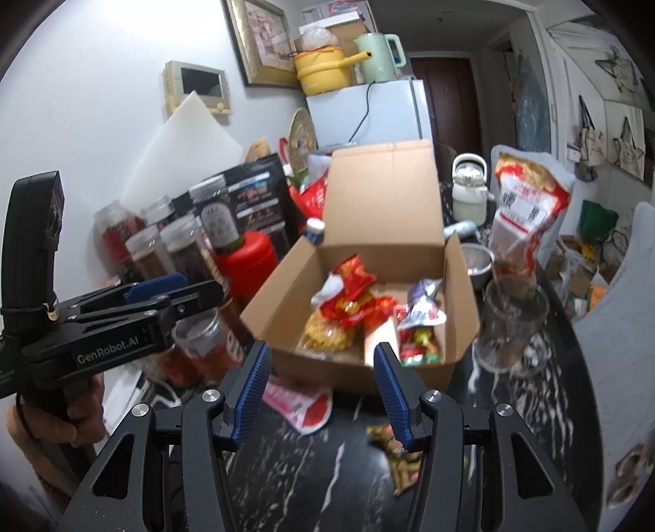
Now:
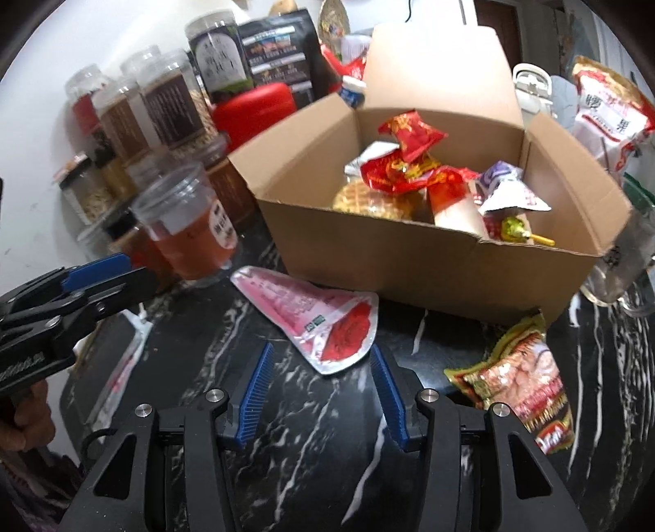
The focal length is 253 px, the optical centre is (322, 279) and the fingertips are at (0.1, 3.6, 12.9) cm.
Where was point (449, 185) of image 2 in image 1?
[379, 312]
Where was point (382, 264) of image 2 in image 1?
[330, 376]
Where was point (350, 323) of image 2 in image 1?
[317, 405]
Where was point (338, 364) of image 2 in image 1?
[312, 428]
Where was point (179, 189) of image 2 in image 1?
[207, 330]
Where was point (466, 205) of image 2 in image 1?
[389, 325]
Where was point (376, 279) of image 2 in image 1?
[331, 381]
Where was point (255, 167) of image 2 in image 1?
[255, 321]
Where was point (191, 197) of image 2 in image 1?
[215, 334]
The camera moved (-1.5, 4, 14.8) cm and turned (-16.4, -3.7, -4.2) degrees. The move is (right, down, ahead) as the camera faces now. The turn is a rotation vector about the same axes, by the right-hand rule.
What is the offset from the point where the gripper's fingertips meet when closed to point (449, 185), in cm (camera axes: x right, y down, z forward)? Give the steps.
Same point in image 1: (379, 312)
Lens distortion: too large to triangulate
Depth by eye ≈ 20.4 cm
Right of the camera ≈ 11.9 cm
Down from the camera ≈ -8.8 cm
From the fingertips = (right, down, depth) − fingertips = (11.9, -8.8, 20.4) − (0.1, 3.6, 12.9) = (11.8, -12.4, 7.5) cm
Between the fingers? no
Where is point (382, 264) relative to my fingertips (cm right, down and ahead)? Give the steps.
Same point in image 1: (330, 376)
Lens distortion: small
Corrected for the turn = (330, 376) rotated by (16.4, 3.7, 4.2) degrees = (341, 300)
Shift in x = 341 − 382 = -41 px
Pixels from centre = 341 − 322 = 19 px
Depth = (focal length × move right − pixels from centre × move ahead) ÷ shift = (253 × (-1.5) − 19 × 14.8) ÷ (-41) = (-379.5 − 281.2) ÷ (-41) = -660.7 ÷ (-41) = 16.1 cm
Right of the camera = (x − centre x) × depth ÷ focal length = (382 − 322) × 16.1 ÷ 253 = 3.8 cm
Down from the camera = (y − centre y) × depth ÷ focal length = (264 − 279) × 16.1 ÷ 253 = -1.0 cm
From the fingertips = (right, down, depth) − fingertips = (3.8, -1.0, 16.1) − (0.1, 3.6, 12.9) = (3.7, -4.6, 3.2) cm
Between the fingers? no
